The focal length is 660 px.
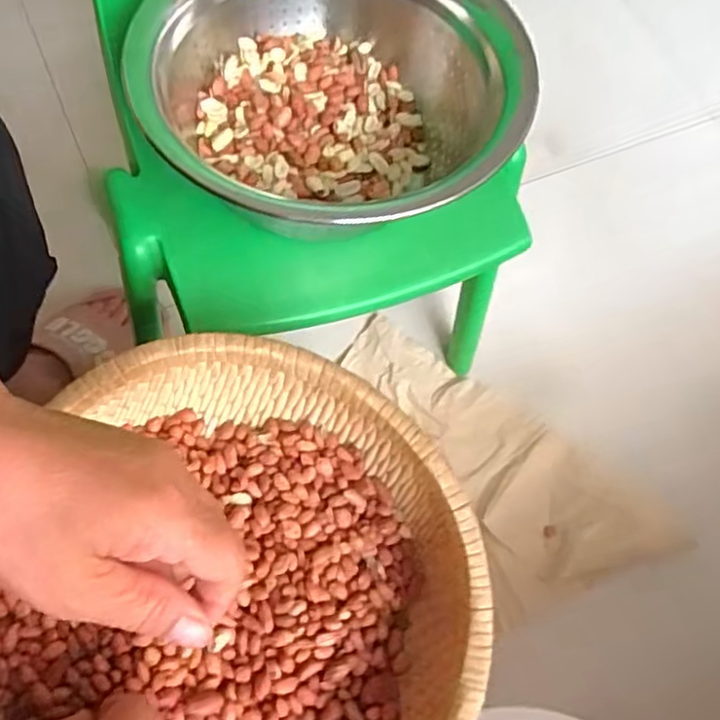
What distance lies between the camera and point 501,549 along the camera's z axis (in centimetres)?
67.9

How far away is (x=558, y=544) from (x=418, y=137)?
0.426m

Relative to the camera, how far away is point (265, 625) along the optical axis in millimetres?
393

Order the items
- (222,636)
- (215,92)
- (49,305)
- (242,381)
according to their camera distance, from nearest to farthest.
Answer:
(222,636) < (242,381) < (215,92) < (49,305)

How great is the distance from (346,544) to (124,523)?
228mm

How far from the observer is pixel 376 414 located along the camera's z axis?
396mm

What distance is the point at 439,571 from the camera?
1.368 ft

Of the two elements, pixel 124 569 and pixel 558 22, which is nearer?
pixel 124 569

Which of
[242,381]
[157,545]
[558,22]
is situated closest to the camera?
[157,545]

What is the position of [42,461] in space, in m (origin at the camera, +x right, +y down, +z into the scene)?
(-0.108, 0.035, 0.209)

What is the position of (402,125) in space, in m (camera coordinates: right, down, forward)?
(0.028, -0.179, 0.515)

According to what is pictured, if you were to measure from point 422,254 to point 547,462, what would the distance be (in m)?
0.347

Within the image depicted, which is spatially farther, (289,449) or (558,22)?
(558,22)

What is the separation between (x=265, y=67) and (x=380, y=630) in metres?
0.404

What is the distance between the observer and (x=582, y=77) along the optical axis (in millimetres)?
996

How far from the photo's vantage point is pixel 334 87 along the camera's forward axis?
50.2cm

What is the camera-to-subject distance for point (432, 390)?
29.15 inches

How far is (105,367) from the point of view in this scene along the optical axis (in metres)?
0.367

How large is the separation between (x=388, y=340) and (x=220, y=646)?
0.430 metres

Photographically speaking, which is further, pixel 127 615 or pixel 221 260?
pixel 221 260

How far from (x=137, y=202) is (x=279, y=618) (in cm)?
29.7

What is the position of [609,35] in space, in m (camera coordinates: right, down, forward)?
(0.338, -0.457, 1.003)

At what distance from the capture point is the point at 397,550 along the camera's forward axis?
0.433m
